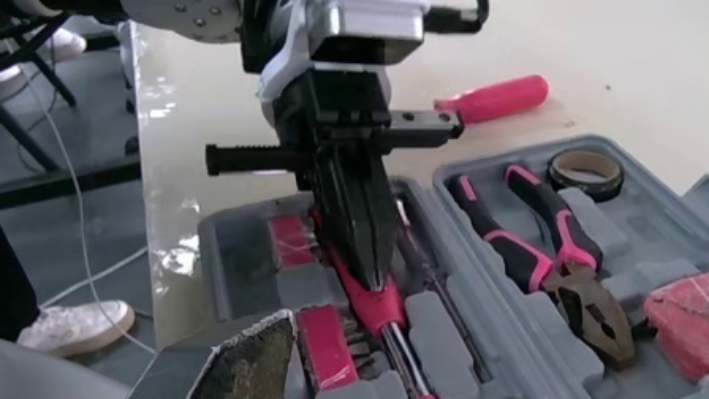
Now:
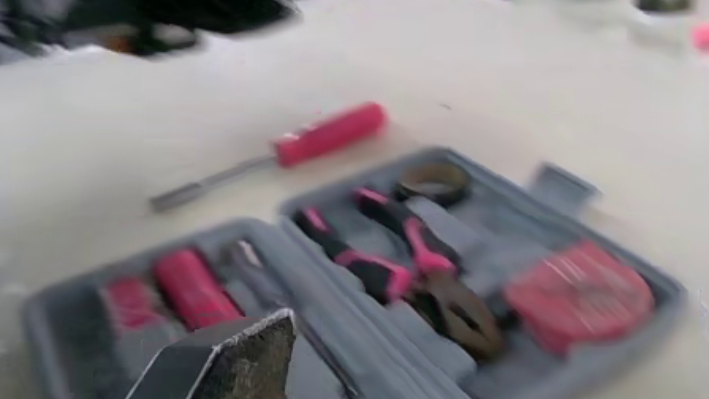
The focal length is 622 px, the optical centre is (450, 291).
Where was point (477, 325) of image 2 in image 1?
[611, 331]
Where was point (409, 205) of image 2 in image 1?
[561, 193]
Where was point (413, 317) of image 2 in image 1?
[550, 309]
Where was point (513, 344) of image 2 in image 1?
[644, 356]
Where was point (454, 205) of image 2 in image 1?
[606, 201]
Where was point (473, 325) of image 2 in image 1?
[608, 330]
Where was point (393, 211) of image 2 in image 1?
[543, 194]
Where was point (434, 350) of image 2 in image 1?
[566, 347]
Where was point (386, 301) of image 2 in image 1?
[527, 288]
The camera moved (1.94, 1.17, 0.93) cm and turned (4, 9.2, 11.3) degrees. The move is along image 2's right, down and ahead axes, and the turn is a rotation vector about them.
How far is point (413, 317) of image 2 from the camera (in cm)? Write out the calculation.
In image 1: (550, 309)
Lens distortion: small
Corrected for the turn = (550, 309) rotated by (-4, -9.2, -11.3) degrees = (456, 342)
Shift in x = 456 - 413 = 43 px
Pixels from centre = 456 - 450 = 6 px
Depth = (focal length * move right - pixels from centre * move ahead) / shift = (622 * 1.94 - 6 * 0.93) / 43 = (1206.68 - 5.58) / 43 = 1201.1 / 43 = 27.9 cm
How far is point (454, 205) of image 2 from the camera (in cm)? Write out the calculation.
In image 1: (606, 201)
Lens distortion: small
Corrected for the turn = (606, 201) rotated by (-4, -9.2, -11.3) degrees = (487, 228)
Shift in x = 487 - 454 = 33 px
Pixels from centre = 487 - 450 = 37 px
Depth = (focal length * move right - pixels from centre * move ahead) / shift = (622 * 1.94 - 37 * 0.93) / 33 = (1206.68 - 34.41) / 33 = 1172.27 / 33 = 35.5 cm
